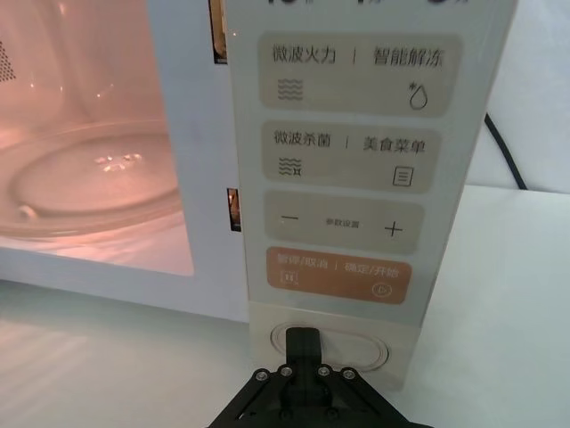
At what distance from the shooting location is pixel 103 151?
35.8 centimetres

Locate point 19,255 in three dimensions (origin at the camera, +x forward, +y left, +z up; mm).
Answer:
(230, 178, -24)

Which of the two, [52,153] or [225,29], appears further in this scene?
[52,153]

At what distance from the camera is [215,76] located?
0.376 ft

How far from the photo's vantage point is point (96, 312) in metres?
0.25

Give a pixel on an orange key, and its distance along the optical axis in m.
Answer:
(338, 275), 0.146 m

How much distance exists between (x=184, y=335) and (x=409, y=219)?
0.17 metres

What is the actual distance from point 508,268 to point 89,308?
33.0 cm

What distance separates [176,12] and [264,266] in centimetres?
9.8

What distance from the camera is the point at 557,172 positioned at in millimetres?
387

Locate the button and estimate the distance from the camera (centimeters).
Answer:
(364, 349), 16.6 centimeters

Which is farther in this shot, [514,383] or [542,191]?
[542,191]

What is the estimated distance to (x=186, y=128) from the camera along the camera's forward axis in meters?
0.13

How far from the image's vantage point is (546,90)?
1.134 feet

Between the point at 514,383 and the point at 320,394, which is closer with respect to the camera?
the point at 320,394

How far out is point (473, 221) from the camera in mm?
352

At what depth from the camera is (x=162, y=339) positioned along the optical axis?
22.8cm

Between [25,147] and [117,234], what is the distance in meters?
0.22

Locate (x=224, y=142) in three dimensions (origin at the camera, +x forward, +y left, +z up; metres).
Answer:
(0.128, 0.023, 0.028)

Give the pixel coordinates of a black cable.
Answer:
(503, 152)
